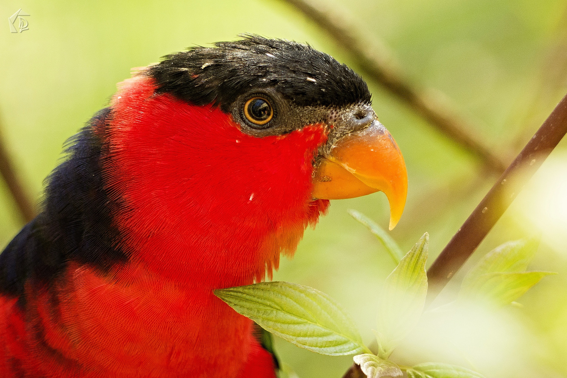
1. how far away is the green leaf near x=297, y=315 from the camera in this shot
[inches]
4.5 in
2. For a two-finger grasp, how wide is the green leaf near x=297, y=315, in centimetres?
1.0 cm
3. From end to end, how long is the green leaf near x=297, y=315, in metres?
0.029 m
